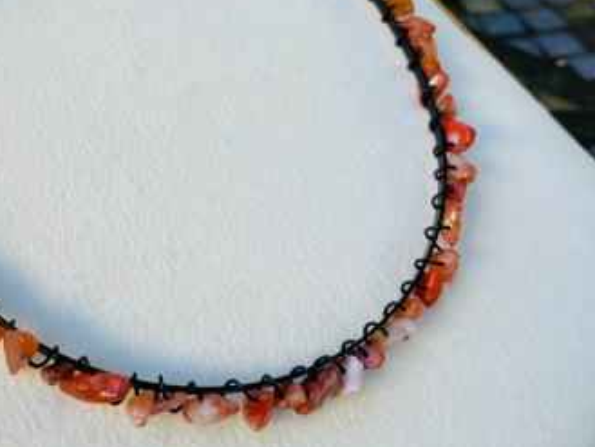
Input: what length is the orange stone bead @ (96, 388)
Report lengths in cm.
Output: 1.5 centimeters
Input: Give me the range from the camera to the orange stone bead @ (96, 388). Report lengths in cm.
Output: 27.8 centimeters
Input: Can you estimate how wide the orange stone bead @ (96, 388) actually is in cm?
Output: 0.7 centimeters
